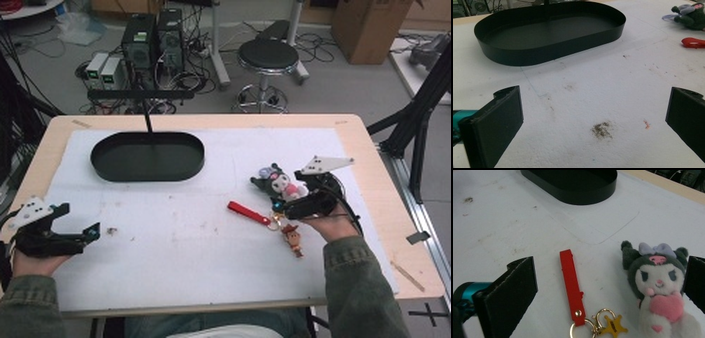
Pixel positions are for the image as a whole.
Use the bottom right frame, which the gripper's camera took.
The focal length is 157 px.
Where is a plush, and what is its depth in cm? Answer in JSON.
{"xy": [658, 288], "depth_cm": 15.8}
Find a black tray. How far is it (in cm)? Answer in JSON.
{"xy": [574, 184], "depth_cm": 36.7}
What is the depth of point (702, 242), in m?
0.256
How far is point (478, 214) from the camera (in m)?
0.311
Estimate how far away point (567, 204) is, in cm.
32.3
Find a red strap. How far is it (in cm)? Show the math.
Position in the image: (571, 279)
Edge pixels: (566, 250), (581, 325)
Size in the image = √((581 − 566)² + (325 − 250)²) = 76 px
Actual size ≈ 10.5 cm
Depth = focal length × actual size / size in the image = 157 × 10.5 / 76 = 21.7 cm
